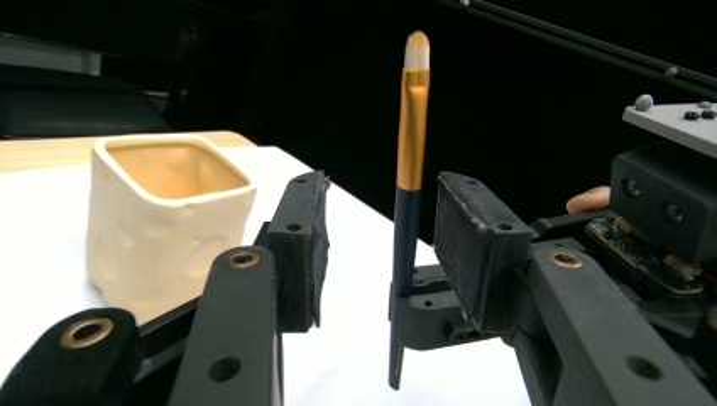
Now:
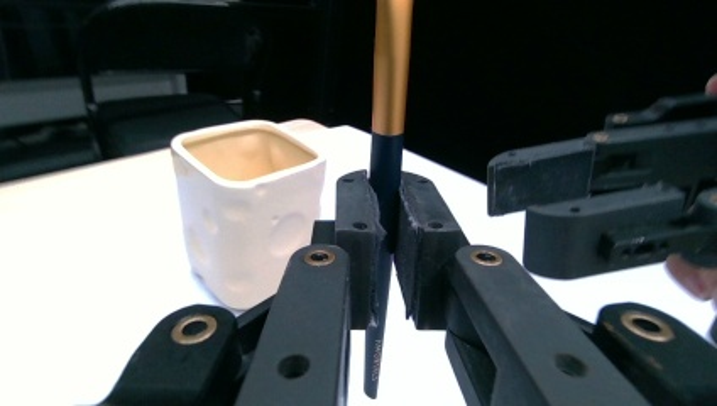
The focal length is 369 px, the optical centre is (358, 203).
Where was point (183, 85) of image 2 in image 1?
[96, 66]
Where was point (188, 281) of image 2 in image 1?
[81, 290]
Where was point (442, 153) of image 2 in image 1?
[362, 184]
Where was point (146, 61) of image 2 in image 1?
[57, 34]
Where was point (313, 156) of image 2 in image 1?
[245, 182]
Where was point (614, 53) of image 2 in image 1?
[516, 124]
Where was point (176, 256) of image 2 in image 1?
[71, 263]
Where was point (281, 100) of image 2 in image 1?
[207, 104]
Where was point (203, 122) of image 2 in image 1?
[116, 112]
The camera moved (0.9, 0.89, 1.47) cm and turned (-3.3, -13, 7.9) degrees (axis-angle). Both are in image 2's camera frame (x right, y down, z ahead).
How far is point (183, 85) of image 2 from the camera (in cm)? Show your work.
Match in image 1: (96, 66)
Lens distortion: small
Corrected for the turn = (96, 66) rotated by (3.3, 13, -7.9) degrees = (187, 88)
Parallax in x = 187 - 183 = 4 px, too small to triangulate
Depth ~ 159.7 cm
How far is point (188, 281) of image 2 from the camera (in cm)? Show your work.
Match in image 1: (81, 290)
Lens distortion: small
Corrected for the turn = (81, 290) rotated by (3.3, 13, -7.9) degrees = (207, 286)
Parallax in x = 207 - 188 = 19 px
Pixels from centre = 207 - 358 = -151 px
Depth = (focal length * move right - pixels from centre * move ahead) / parallax = (369 * 0.9 - (-151) * 1.47) / 19 = (332.1 - (-221.97)) / 19 = 554.07 / 19 = 29.2 cm
